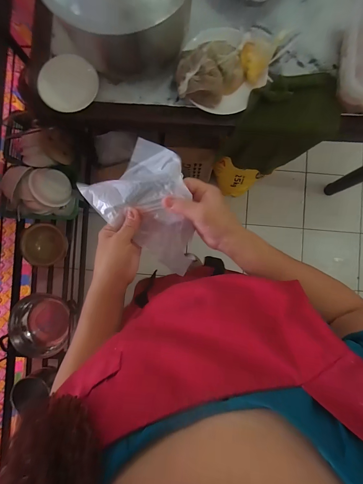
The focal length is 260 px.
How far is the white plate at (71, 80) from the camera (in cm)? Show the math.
Endpoints: (37, 83), (99, 83)
Real span ~ 15.7 cm
Span in the image = 99 - 37 = 62 px
Distance from the camera = focal length * real span / span in the image = 260 * 15.7 / 62 = 65.8 cm
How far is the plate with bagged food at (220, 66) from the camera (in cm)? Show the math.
Endpoints: (180, 57), (265, 83)
Real span ~ 22.0 cm
Span in the image = sqrt((265 - 180)**2 + (83 - 57)**2) = 89 px
Distance from the camera = focal length * real span / span in the image = 260 * 22.0 / 89 = 64.3 cm
